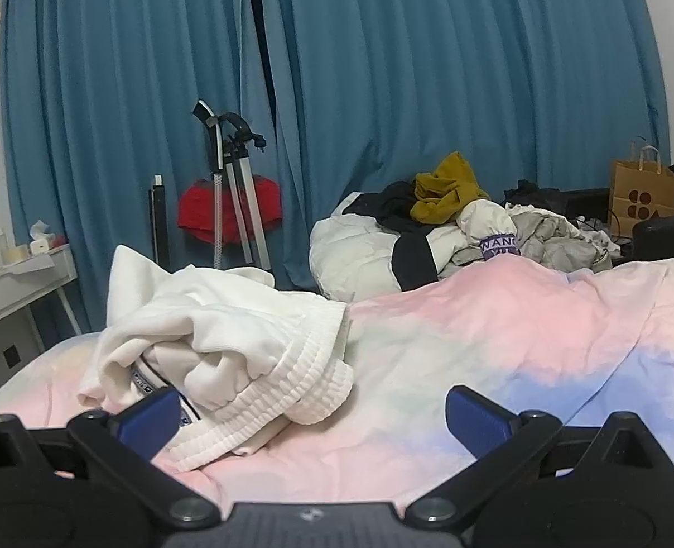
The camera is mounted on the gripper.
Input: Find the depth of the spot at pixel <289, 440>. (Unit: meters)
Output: around 0.35m
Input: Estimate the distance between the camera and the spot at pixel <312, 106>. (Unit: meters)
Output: around 1.53m
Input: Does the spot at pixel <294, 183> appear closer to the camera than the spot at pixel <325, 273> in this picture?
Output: nope
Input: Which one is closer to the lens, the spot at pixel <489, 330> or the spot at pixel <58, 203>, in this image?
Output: the spot at pixel <489, 330>
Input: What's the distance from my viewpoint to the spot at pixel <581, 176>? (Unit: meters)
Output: around 1.55m
